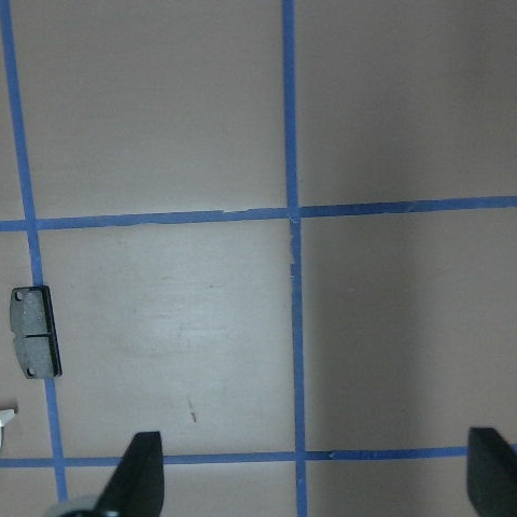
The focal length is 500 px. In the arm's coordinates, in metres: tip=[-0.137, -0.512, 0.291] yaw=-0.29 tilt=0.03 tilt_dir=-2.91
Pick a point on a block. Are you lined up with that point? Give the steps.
Block: at (37, 332)
Spot straight below the gripper: (297, 281)
Gap right in the picture ~ -0.242 m
Gap up in the picture ~ -0.043 m
Picture right, in the arm's axes = (cos(yaw), sin(yaw)) = (cos(-0.29), sin(-0.29)) = (0.958, -0.286)
Picture up, in the arm's axes = (-sin(yaw), cos(yaw)) = (0.286, 0.958)
Move = gap right * picture right + gap up * picture up = -0.242 * (0.958, -0.286) + (-0.043) * (0.286, 0.958) = (-0.244, 0.028) m
Target = tip + move = (-0.137, -0.512) + (-0.244, 0.028) = (-0.381, -0.484) m
Distance to move = sqrt((-0.244)**2 + 0.028**2) = 0.246 m
Lined up (within 0.02 m)? 0.246 >= 0.02, so no
